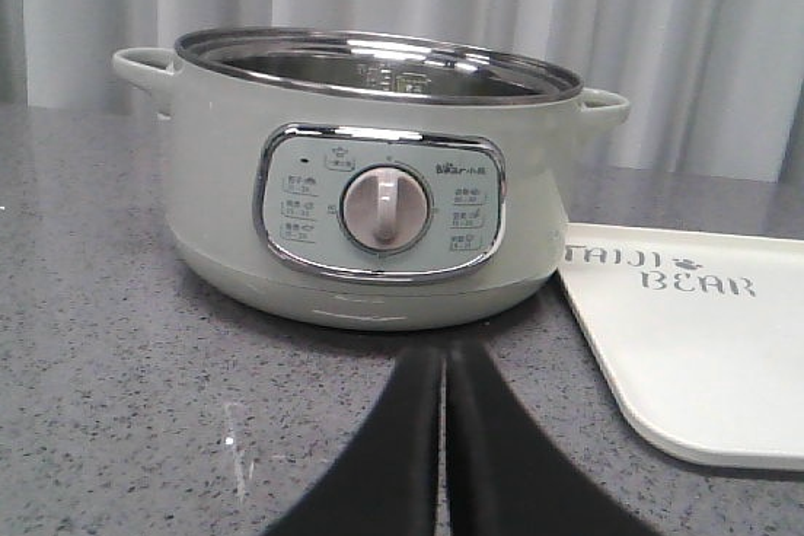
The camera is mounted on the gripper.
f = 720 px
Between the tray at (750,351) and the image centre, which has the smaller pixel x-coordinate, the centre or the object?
the centre
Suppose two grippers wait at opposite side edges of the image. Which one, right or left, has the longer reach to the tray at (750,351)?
left
